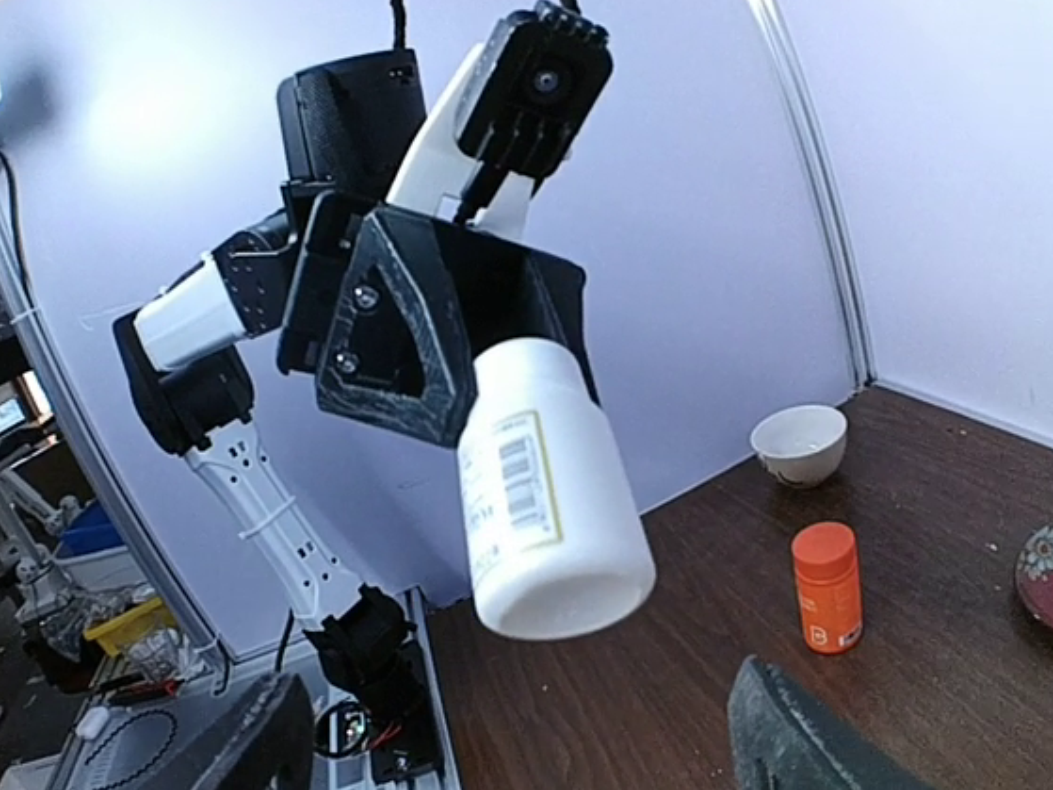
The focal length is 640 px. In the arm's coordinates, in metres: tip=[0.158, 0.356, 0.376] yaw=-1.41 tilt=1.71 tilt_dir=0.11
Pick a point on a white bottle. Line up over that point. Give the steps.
White bottle: pixel (558, 542)
Spot straight below the gripper: below the picture
Error right in the picture: about 0.014 m
Error up in the picture: about 0.016 m
Picture right, in the arm's axes = (cos(yaw), sin(yaw)) = (cos(-1.41), sin(-1.41)) = (0.160, -0.987)
Picture up, in the arm's axes = (-sin(yaw), cos(yaw)) = (0.987, 0.160)
Move = error right * picture right + error up * picture up = 0.014 * (0.160, -0.987) + 0.016 * (0.987, 0.160) = (0.018, -0.011) m
Goal = tip + move = (0.158, 0.356) + (0.018, -0.011) = (0.176, 0.345) m
Distance to move = sqrt(0.018^2 + (-0.011)^2) = 0.021 m
Already lined up (within 0.02 m)? 0.021 >= 0.02, so no
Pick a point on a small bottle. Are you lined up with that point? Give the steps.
Small bottle: pixel (826, 568)
Spot straight below the gripper: below the picture
Error right in the picture: about 0.160 m
Error up in the picture: about 0.299 m
Picture right, in the arm's axes = (cos(yaw), sin(yaw)) = (cos(-1.41), sin(-1.41)) = (0.160, -0.987)
Picture up, in the arm's axes = (-sin(yaw), cos(yaw)) = (0.987, 0.160)
Move = error right * picture right + error up * picture up = 0.160 * (0.160, -0.987) + 0.299 * (0.987, 0.160) = (0.321, -0.110) m
Goal = tip + move = (0.158, 0.356) + (0.321, -0.110) = (0.479, 0.246) m
Distance to move = sqrt(0.321^2 + (-0.110)^2) = 0.339 m
Lined up (within 0.02 m)? 0.339 >= 0.02, so no
